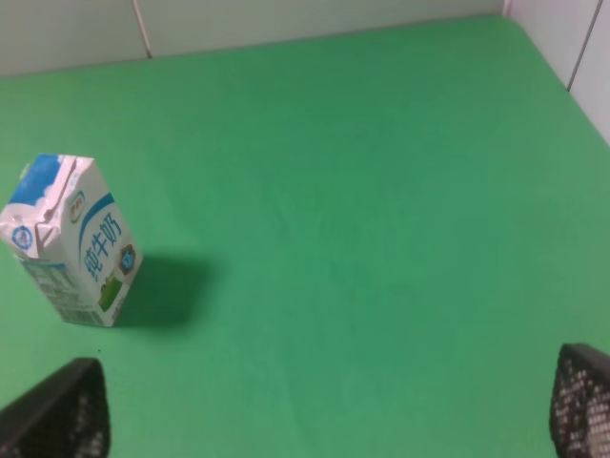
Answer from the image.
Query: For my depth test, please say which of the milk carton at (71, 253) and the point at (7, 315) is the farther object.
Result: The point at (7, 315).
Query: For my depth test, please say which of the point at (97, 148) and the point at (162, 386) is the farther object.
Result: The point at (97, 148).
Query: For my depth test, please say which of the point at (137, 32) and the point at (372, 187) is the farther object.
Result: The point at (137, 32).
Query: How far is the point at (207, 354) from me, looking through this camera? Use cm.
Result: That's 40 cm.
